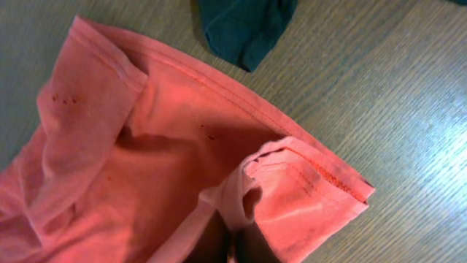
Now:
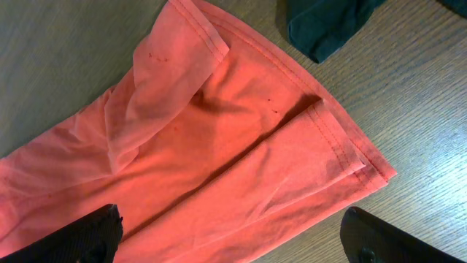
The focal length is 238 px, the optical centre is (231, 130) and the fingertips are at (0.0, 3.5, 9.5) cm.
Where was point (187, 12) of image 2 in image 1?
[91, 43]
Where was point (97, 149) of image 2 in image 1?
[23, 219]
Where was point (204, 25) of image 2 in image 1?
[113, 53]
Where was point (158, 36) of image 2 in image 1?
[61, 75]
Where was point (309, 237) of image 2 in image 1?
out of view
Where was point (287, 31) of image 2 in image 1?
[206, 41]
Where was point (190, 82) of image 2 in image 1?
[108, 121]
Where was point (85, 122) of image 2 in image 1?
[5, 189]
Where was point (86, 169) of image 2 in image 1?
[12, 246]
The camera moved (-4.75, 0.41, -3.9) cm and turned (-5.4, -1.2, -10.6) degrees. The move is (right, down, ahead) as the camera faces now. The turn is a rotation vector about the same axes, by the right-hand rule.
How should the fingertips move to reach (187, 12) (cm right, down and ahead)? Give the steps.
In image 1: (91, 43)
Lens distortion: small
Without the rotation = (91, 43) rotated by (5.4, 1.2, 10.6) degrees = (112, -7)
Disparity in x = 112 - 187 = -75 px
Pixels from centre = 112 - 231 = -119 px
Depth = (focal length * move right - pixels from centre * move ahead) / disparity = (238 * (-4.75) - (-119) * (-3.9)) / (-75) = (-1130.5 - 464.1) / (-75) = -1594.6 / (-75) = 21.3 cm
Right of the camera = (x - centre x) * depth / focal length = (187 - 231) * 21.3 / 238 = -3.9 cm
Down from the camera = (y - centre y) * depth / focal length = (12 - 130) * 21.3 / 238 = -10.6 cm
From the fingertips = (right, down, depth) - fingertips = (-3.9, -10.6, 21.3) - (0.0, 3.5, 9.5) = (-3.9, -14.1, 11.8) cm
Would the fingertips close on that exact spot? no
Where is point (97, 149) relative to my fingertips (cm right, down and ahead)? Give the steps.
In image 1: (23, 219)
Lens distortion: small
Without the rotation = (23, 219) rotated by (5.4, 1.2, 10.6) degrees = (26, 156)
Disparity in x = 26 - 97 = -71 px
Pixels from centre = 26 - 231 = -205 px
Depth = (focal length * move right - pixels from centre * move ahead) / disparity = (238 * (-4.75) - (-205) * (-3.9)) / (-71) = (-1130.5 - 799.5) / (-71) = -1930 / (-71) = 27.2 cm
Right of the camera ~ -15.5 cm
Down from the camera ~ 2.2 cm
From the fingertips = (right, down, depth) - fingertips = (-15.5, 2.2, 27.2) - (0.0, 3.5, 9.5) = (-15.5, -1.3, 17.7) cm
Would the fingertips close on that exact spot? no
